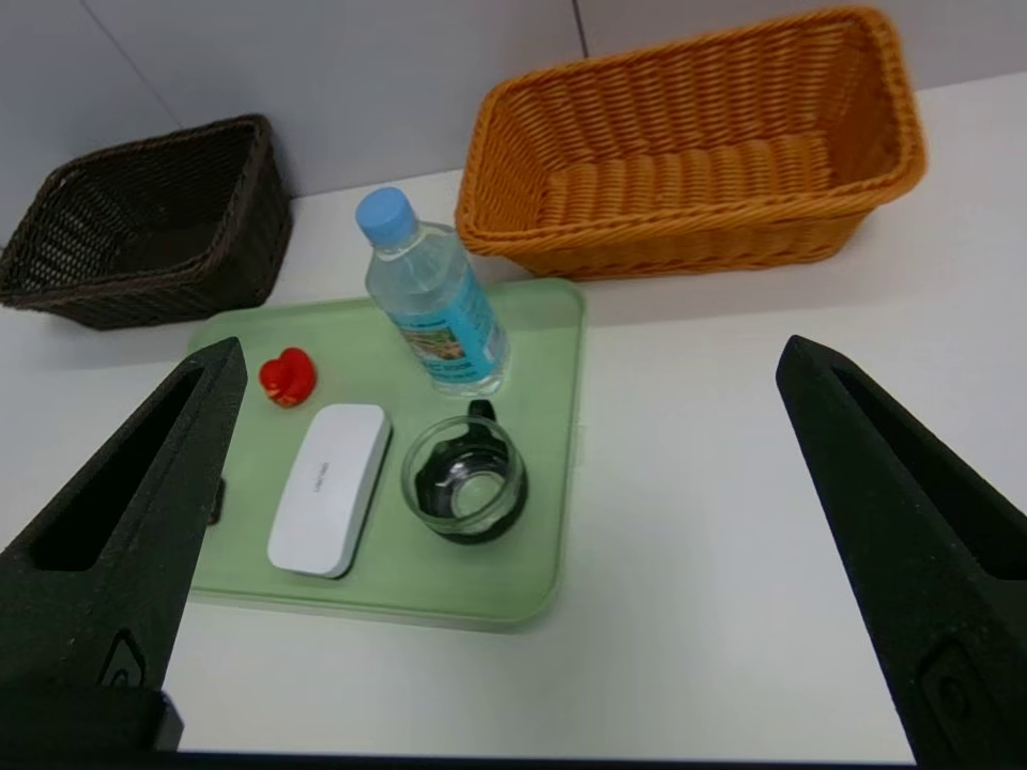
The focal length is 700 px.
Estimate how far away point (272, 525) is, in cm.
52.0
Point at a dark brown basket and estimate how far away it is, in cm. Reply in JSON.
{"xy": [147, 247], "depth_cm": 77.7}
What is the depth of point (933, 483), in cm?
8.7
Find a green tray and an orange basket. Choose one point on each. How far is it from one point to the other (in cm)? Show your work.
Green tray: pixel (479, 586), depth ≈ 43.6 cm
Orange basket: pixel (703, 153), depth ≈ 55.9 cm
Offset across the image ≈ 36.6 cm
Depth offset = 55.9 − 43.6 = 12.3 cm
Total distance = √(offset across the image² + depth offset²) = √(36.6² + 12.3²) = 38.6 cm
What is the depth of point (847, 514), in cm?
9.5
